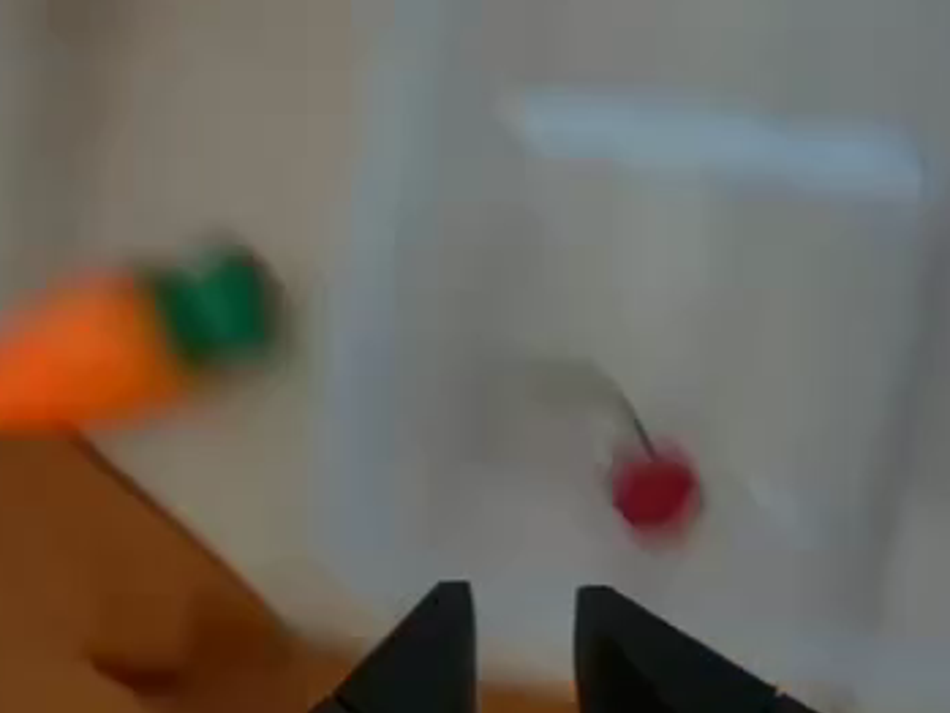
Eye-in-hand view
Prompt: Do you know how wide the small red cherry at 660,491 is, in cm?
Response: 2.4cm

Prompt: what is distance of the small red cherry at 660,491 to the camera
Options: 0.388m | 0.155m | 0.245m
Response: 0.245m

